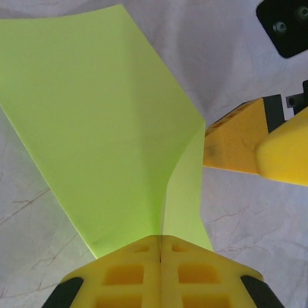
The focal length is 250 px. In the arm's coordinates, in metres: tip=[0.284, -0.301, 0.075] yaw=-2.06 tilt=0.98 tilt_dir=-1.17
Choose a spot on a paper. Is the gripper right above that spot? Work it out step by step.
Paper: pixel (104, 122)
Where the gripper would land: (87, 241)
Error right in the picture ≈ 0.004 m
Error up in the picture ≈ 0.067 m
Picture right, in the arm's axes = (cos(yaw), sin(yaw)) = (cos(-2.06), sin(-2.06)) = (-0.470, -0.883)
Picture up, in the arm's axes = (-sin(yaw), cos(yaw)) = (0.883, -0.470)
Move = error right × picture right + error up × picture up = 0.004 × (-0.470, -0.883) + 0.067 × (0.883, -0.470) = (0.057, -0.035) m
Goal = tip + move = (0.284, -0.301) + (0.057, -0.035) = (0.341, -0.336) m
Distance to move = √(0.057² + (-0.035)²) = 0.067 m
Lined up (within 0.02 m)? 0.067 ≥ 0.02, so no
